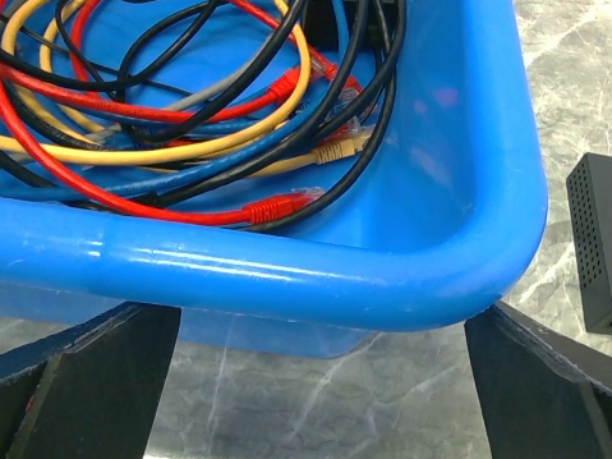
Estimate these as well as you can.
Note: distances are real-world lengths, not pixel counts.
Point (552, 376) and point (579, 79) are 32.8 cm apart.
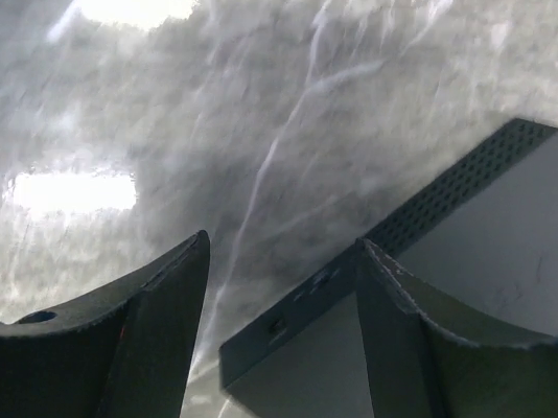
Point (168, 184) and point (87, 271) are 4.6 cm apart.
